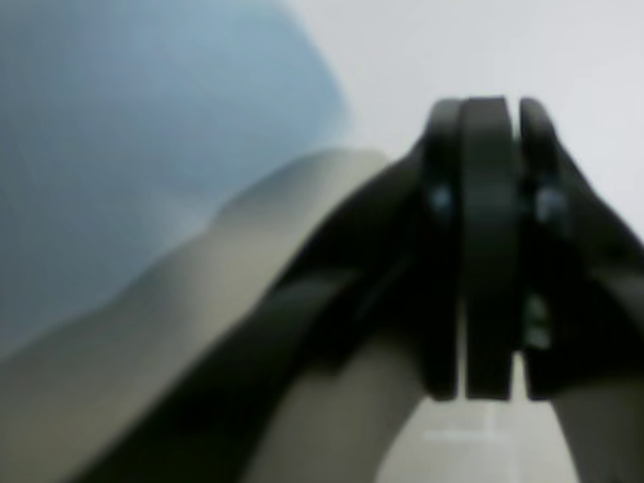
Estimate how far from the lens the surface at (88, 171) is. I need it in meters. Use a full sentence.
The camera sees the surface at (88, 171) at a depth of 0.147 meters.
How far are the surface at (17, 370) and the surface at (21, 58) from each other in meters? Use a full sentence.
Taking depth into account, the surface at (17, 370) and the surface at (21, 58) are 0.059 meters apart.
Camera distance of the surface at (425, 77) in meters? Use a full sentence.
Relative to the camera, the surface at (425, 77) sits at a depth of 0.143 meters.
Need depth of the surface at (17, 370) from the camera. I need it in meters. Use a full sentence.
Judging by eye, the surface at (17, 370) is 0.149 meters from the camera.
